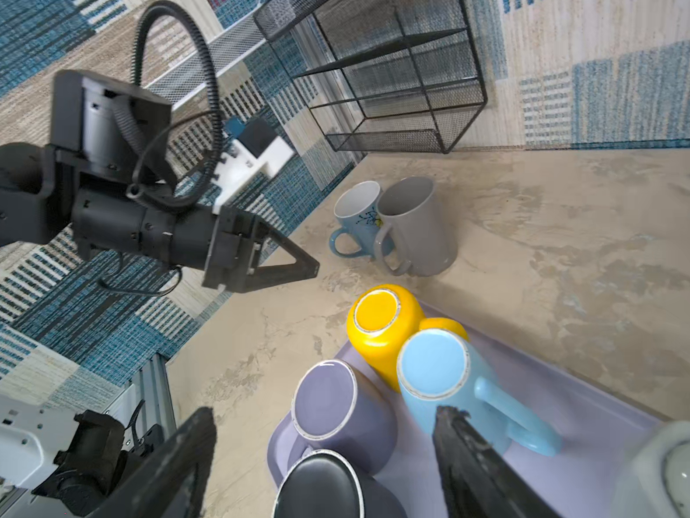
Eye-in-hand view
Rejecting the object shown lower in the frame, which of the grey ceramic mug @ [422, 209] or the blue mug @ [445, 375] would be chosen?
the grey ceramic mug

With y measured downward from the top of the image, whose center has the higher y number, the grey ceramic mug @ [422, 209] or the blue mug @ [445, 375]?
the blue mug

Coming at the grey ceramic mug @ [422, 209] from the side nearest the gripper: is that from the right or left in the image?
left

